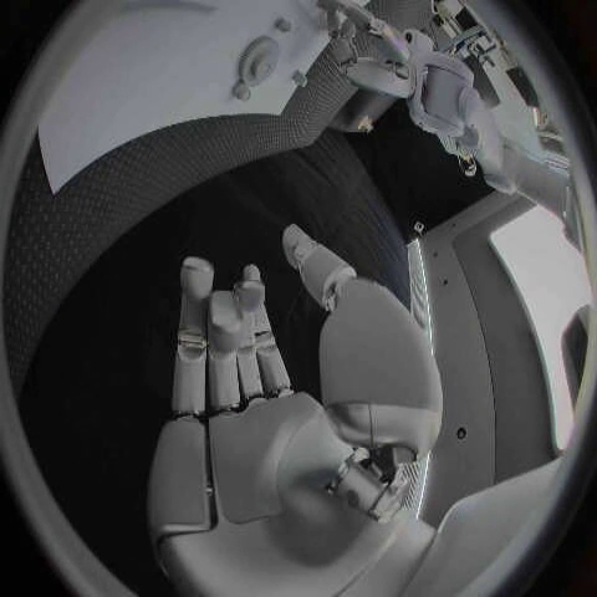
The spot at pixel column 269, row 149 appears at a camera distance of 40 centimetres.
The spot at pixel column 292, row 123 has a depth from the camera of 37 centimetres.
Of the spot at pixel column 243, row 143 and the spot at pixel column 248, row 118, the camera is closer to the spot at pixel column 248, row 118.
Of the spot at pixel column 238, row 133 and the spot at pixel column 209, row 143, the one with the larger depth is the spot at pixel column 238, row 133.
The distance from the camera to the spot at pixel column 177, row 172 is 19 centimetres.
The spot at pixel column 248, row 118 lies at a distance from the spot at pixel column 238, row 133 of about 3 centimetres.
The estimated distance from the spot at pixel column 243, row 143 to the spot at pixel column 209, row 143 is 10 centimetres.
